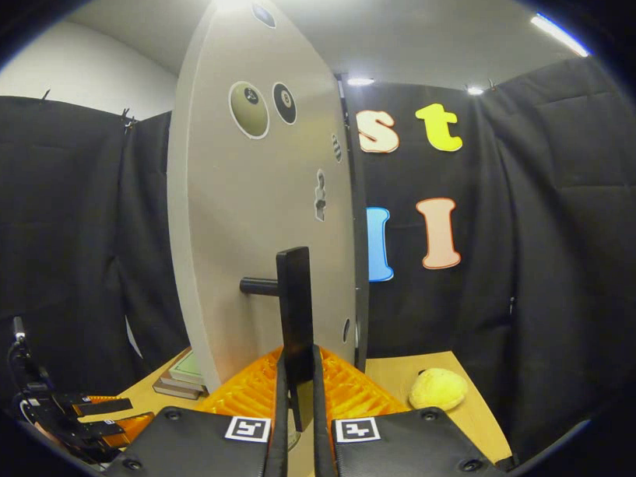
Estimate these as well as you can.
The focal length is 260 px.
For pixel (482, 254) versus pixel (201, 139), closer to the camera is pixel (201, 139).
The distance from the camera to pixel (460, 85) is 913 mm.
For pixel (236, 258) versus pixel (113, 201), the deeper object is pixel (113, 201).
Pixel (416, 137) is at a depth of 904 mm.
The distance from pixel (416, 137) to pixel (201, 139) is 1023 mm.
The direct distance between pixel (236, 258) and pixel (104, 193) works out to 1219 mm.
